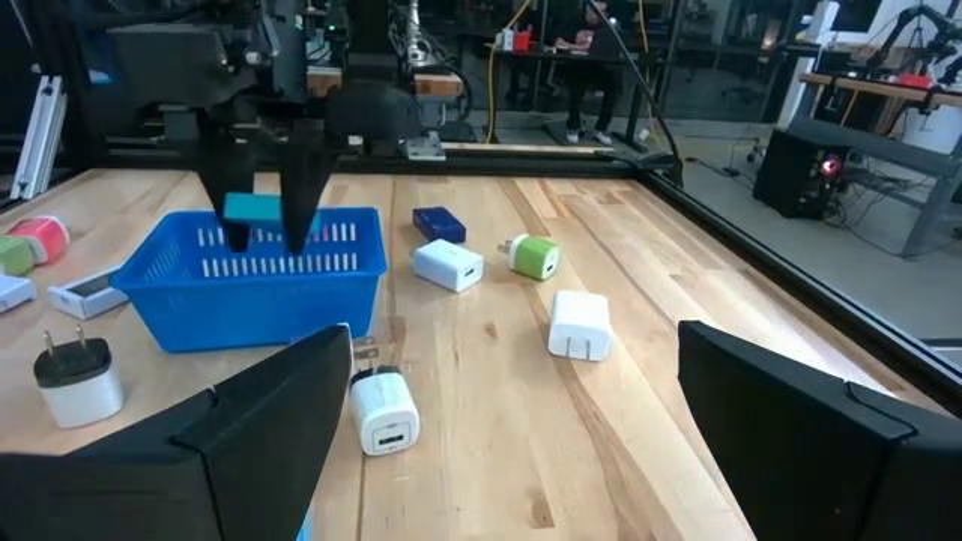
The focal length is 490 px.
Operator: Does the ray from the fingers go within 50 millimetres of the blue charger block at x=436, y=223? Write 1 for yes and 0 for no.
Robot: 0
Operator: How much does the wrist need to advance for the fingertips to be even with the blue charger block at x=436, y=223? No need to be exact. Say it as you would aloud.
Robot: Three hundred seventy-one millimetres.
